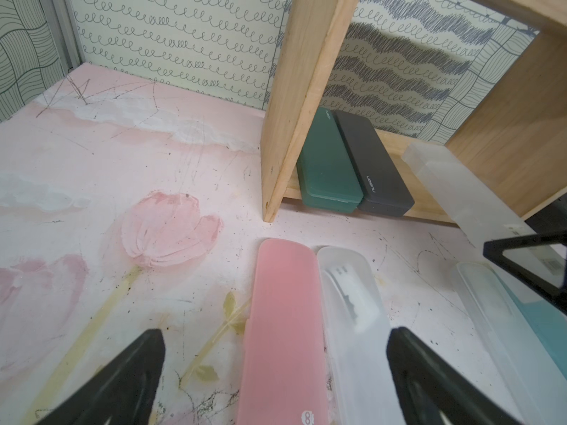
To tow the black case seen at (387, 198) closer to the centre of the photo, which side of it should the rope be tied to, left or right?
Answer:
left
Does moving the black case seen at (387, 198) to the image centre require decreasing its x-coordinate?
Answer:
yes
